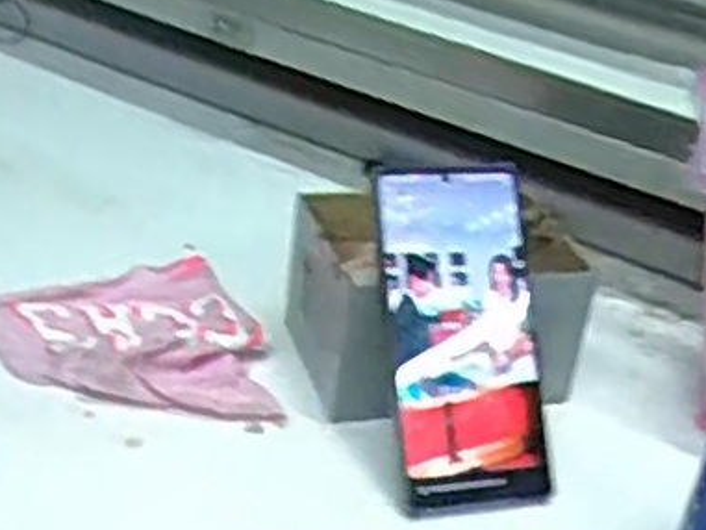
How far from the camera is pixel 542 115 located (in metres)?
0.76

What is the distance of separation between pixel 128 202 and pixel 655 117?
34.3 cm

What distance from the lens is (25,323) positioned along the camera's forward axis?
0.66 m

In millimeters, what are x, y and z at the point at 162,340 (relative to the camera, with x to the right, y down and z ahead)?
(-99, 39, 641)

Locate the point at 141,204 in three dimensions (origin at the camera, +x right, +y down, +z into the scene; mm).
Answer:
(-139, -40, 810)

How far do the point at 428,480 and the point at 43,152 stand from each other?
0.41 m

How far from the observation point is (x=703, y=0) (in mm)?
782

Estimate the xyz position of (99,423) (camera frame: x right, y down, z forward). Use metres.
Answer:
(-0.123, 0.077, 0.597)

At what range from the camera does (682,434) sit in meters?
0.65

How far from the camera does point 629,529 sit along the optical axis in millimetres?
579

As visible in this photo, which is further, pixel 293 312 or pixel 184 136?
pixel 184 136

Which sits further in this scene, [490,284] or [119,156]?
[119,156]

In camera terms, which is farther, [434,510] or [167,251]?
[167,251]

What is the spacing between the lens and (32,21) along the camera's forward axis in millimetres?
1031

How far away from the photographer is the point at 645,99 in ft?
2.44

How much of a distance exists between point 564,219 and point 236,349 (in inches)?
10.73

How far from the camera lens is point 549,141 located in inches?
30.23

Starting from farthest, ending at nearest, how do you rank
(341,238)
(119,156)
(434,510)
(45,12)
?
(45,12)
(119,156)
(341,238)
(434,510)

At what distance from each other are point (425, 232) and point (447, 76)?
0.22m

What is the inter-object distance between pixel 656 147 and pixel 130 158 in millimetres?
354

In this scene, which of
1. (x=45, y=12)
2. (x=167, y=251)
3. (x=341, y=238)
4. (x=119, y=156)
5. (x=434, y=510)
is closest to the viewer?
(x=434, y=510)

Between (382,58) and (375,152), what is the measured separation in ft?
0.36

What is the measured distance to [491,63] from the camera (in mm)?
767
